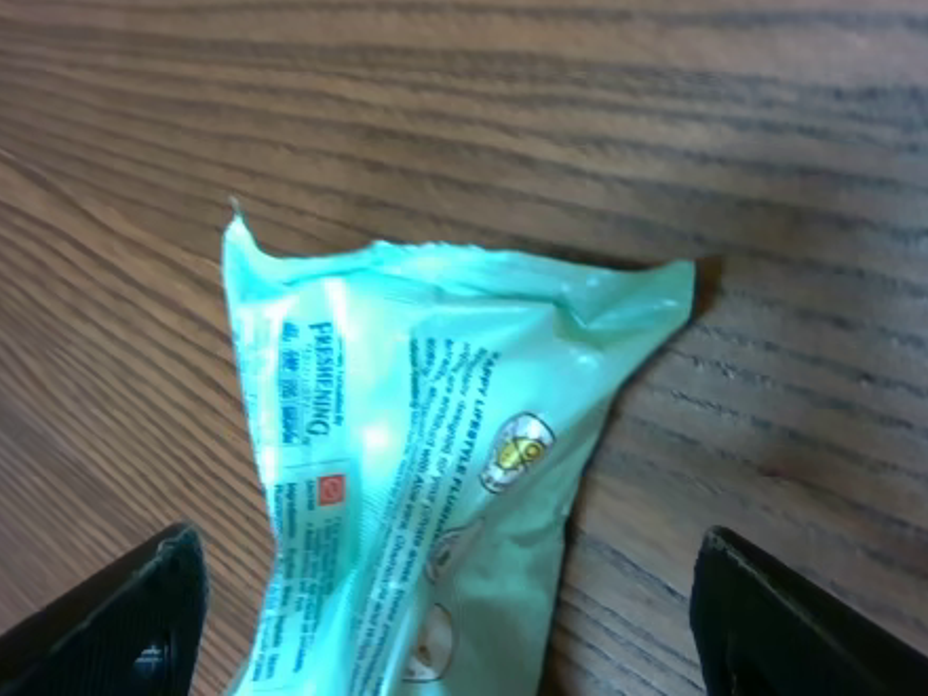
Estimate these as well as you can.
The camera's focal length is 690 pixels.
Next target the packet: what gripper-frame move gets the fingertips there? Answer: 1 mm left, 19 mm up, 25 mm forward
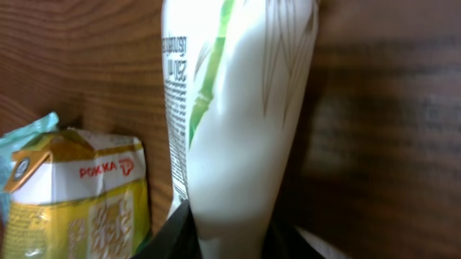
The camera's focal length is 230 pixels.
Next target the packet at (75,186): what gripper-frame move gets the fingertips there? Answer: 67 mm left, 5 mm up, 10 mm forward
